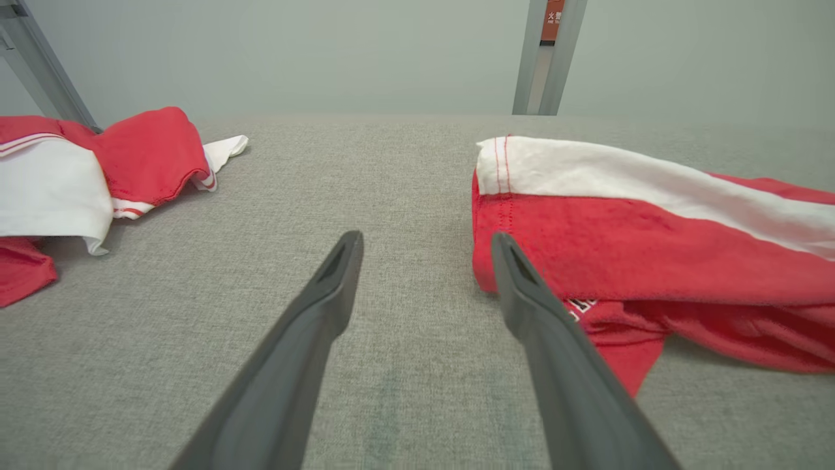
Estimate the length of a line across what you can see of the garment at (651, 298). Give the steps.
Real size ≈ 10.1 cm
Endpoints: (644, 376), (664, 160)
Size in the image = √((664 − 644)² + (376 − 160)²) = 217 px
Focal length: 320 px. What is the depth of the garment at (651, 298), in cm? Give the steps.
Distance = focal length × real size / size in the image = 320 × 10.1 / 217 = 14.9 cm
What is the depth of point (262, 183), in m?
0.26
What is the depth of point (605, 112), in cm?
65.7
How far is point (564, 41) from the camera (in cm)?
58.2
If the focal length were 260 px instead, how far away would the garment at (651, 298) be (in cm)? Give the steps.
Distance = focal length × real size / size in the image = 260 × 10.1 / 217 = 12.1 cm
